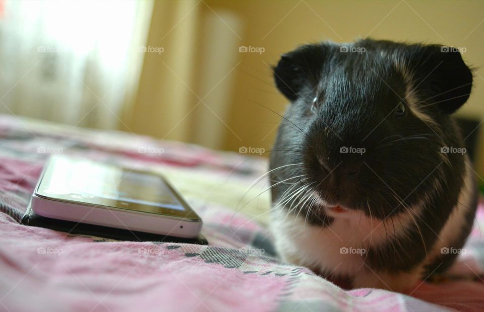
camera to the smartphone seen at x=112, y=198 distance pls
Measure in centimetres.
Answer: Looks like 27.0 cm.
